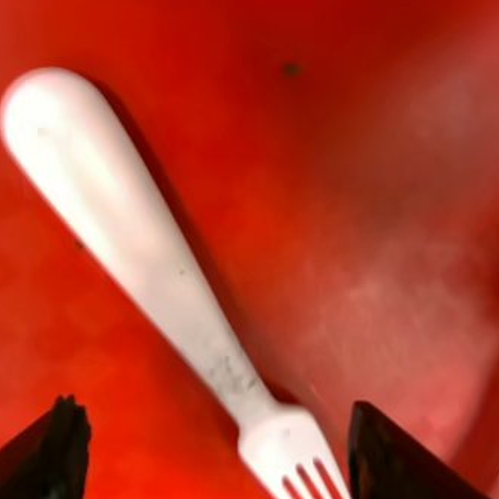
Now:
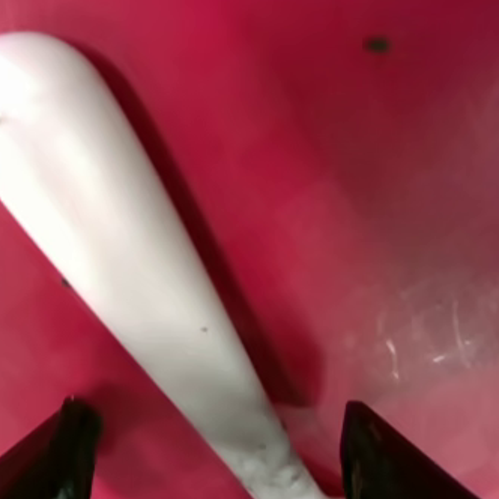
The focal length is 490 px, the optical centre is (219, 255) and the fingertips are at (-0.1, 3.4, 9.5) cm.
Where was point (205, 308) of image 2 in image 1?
[183, 259]
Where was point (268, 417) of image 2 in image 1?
[231, 338]
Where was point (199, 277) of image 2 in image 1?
[178, 237]
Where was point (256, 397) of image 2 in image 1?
[219, 321]
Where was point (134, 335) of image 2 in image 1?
[132, 277]
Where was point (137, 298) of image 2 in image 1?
[134, 253]
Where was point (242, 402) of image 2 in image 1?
[210, 324]
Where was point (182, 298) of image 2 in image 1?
[167, 251]
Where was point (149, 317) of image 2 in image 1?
[143, 265]
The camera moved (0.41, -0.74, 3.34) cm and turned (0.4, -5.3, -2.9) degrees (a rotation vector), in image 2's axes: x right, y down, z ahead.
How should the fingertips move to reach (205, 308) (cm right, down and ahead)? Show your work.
Match in image 1: (183, 259)
Lens distortion: small
Without the rotation = (183, 259) rotated by (-0.4, 5.3, 2.9) degrees = (228, 262)
Disparity in y = 262 − 308 = -46 px
Pixels from centre = 262 − 255 = 7 px
Depth = (focal length × move down − pixels from centre × move ahead) ÷ disparity = (490 × (-0.74) − 7 × 3.34) ÷ (-46) = (-362.6 − 23.38) ÷ (-46) = -385.98 ÷ (-46) = 8.4 cm
Right of the camera = (x − centre x) × depth ÷ focal length = (205 − 219) × 8.4 ÷ 490 = -0.2 cm
Down from the camera = (y − centre y) × depth ÷ focal length = (308 − 255) × 8.4 ÷ 490 = 0.9 cm
Offset = (right, down, depth) − fingertips = (-0.2, 0.9, 8.4) − (-0.1, 3.4, 9.5) = (-0.1, -2.5, -1.1) cm
Would the fingertips close on that exact spot? no
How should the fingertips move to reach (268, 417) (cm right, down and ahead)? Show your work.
Match in image 1: (231, 338)
Lens distortion: small
Without the rotation = (231, 338) rotated by (-0.4, 5.3, 2.9) degrees = (272, 344)
Disparity in y = 344 − 417 = -73 px
Pixels from centre = 344 − 255 = 89 px
Depth = (focal length × move down − pixels from centre × move ahead) ÷ disparity = (490 × (-0.74) − 89 × 3.34) ÷ (-73) = (-362.6 − 297.26) ÷ (-73) = -659.86 ÷ (-73) = 9.0 cm
Right of the camera = (x − centre x) × depth ÷ focal length = (268 − 219) × 9.0 ÷ 490 = 0.9 cm
Down from the camera = (y − centre y) × depth ÷ focal length = (417 − 255) × 9.0 ÷ 490 = 3.0 cm
Offset = (right, down, depth) − fingertips = (0.9, 3.0, 9.0) − (-0.1, 3.4, 9.5) = (1.0, -0.4, -0.5) cm
Would the fingertips close on that exact spot? yes
